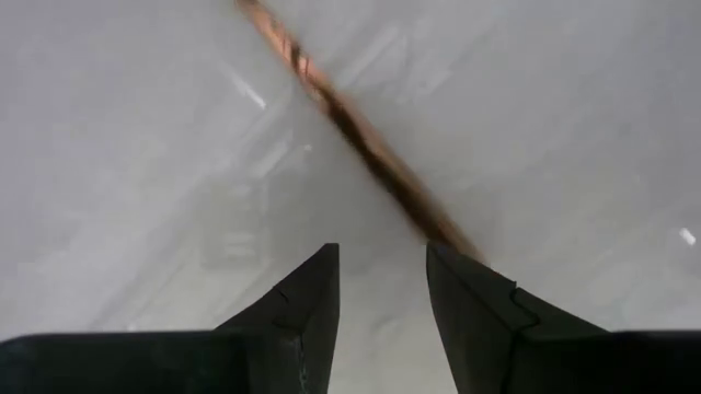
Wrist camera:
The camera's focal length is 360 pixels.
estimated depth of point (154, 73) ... 10.7 cm
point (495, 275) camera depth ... 8.2 cm
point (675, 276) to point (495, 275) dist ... 9.5 cm
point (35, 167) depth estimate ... 11.1 cm
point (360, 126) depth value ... 11.3 cm
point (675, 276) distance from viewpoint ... 12.7 cm
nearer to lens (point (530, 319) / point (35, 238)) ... Point (530, 319)
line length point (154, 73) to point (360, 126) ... 6.5 cm
